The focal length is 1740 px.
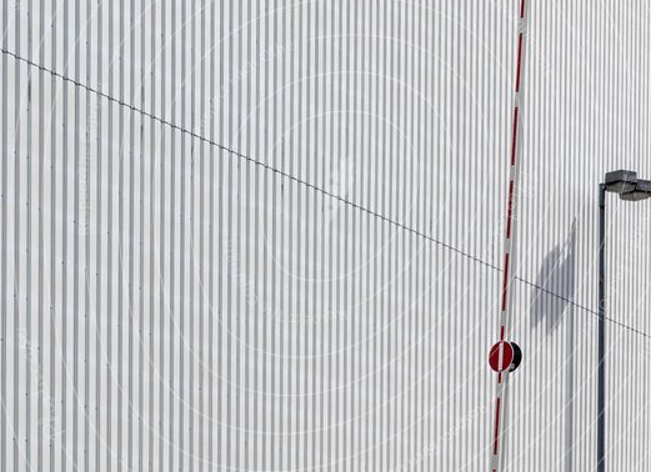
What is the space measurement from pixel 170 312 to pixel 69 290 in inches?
51.4

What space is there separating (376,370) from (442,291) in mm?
1615

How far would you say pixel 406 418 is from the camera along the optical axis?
1769cm

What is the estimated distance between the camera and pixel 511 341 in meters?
19.8

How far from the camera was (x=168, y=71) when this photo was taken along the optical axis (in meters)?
14.7

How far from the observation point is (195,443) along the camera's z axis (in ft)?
48.4

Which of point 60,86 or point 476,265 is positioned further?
point 476,265

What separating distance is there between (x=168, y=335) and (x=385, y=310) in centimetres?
362

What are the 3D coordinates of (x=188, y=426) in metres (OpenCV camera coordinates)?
(-1.16, 1.60, 14.65)

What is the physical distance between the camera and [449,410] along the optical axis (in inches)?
725

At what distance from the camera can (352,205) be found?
1714cm

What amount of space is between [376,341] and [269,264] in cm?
203

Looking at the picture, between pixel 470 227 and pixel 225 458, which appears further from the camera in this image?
pixel 470 227

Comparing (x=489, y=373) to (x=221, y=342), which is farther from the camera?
(x=489, y=373)

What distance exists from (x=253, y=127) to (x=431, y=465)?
4436mm

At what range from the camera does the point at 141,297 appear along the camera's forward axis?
14.2m

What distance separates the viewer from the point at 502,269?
19.9 meters

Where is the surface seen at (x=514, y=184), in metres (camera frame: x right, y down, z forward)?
(1.88, -0.52, 17.33)

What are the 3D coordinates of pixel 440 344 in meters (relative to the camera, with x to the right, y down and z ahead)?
(1.22, 1.15, 18.44)

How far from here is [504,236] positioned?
19.9 meters

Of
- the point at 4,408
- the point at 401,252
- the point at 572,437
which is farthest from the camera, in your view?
the point at 572,437

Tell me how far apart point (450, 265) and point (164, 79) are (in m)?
5.19

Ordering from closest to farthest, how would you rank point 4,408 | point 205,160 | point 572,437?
1. point 4,408
2. point 205,160
3. point 572,437
